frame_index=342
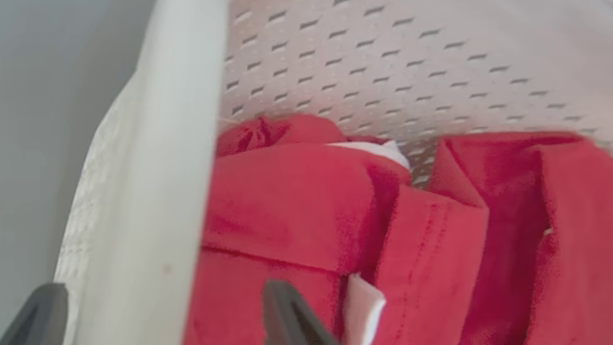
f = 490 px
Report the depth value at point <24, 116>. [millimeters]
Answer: Roughly 199 mm.
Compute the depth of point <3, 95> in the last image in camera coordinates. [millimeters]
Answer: Roughly 199 mm.
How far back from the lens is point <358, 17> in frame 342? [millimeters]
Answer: Roughly 173 mm.
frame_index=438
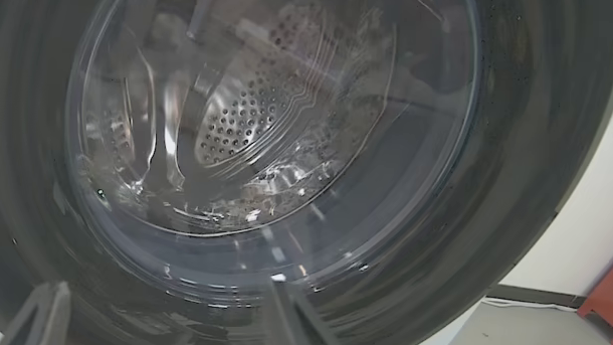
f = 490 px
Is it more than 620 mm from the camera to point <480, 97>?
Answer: No.
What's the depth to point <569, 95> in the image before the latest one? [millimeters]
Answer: Roughly 213 mm.
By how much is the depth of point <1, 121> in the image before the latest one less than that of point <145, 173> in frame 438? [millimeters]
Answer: 178 mm.
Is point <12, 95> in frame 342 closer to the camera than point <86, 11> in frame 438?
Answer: Yes.
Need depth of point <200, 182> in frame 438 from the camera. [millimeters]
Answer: Roughly 407 mm.
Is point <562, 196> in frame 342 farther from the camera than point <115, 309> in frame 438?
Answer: No.
